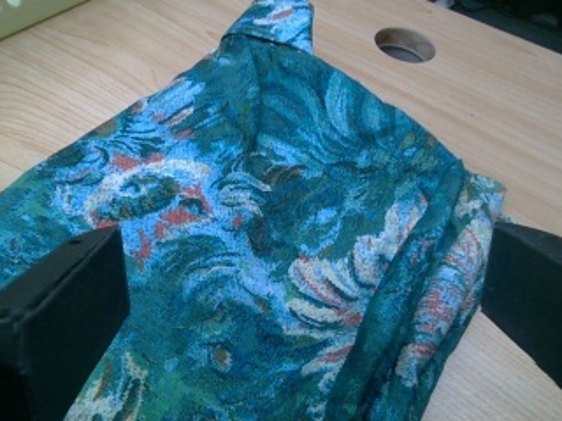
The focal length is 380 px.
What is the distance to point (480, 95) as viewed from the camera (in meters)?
0.286

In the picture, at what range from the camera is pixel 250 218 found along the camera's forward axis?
17.5 centimetres

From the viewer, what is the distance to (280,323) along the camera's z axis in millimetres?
157

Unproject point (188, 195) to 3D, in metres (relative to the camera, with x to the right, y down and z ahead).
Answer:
(-0.044, -0.007, 0.182)

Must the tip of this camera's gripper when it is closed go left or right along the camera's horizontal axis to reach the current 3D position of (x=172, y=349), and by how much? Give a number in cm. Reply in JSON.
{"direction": "left", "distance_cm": 4.7}

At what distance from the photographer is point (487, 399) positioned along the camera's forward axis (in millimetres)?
162

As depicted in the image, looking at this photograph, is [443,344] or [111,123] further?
[111,123]

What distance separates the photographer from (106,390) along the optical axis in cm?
13.1

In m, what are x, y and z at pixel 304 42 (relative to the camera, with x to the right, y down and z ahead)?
(0.013, -0.095, 0.217)

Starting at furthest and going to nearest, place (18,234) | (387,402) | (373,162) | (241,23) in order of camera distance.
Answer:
(241,23) → (373,162) → (18,234) → (387,402)

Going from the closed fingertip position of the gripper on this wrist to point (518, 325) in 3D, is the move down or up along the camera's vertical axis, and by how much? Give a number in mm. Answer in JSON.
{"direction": "down", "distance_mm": 17}

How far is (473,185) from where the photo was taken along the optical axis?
212 millimetres

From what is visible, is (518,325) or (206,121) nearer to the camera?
(518,325)

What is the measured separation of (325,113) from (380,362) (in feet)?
0.404

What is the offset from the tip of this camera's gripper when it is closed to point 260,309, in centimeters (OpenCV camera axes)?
(-1.3, 3.5, 4.5)

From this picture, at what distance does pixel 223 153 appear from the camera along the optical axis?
18.4 centimetres

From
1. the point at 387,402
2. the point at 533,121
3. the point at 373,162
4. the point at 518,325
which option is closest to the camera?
the point at 518,325

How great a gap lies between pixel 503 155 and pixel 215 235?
196 millimetres

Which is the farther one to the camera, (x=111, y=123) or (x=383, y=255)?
(x=111, y=123)

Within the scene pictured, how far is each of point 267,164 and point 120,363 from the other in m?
0.109

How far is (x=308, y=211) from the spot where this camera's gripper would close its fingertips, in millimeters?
72

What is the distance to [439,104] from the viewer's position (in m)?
0.274

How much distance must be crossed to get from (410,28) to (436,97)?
8.9 cm

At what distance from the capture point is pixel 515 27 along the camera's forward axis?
1740mm

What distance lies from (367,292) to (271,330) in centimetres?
4.2

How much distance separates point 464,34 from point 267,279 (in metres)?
0.299

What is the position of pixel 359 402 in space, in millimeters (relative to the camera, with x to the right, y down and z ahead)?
(25, 62, 123)
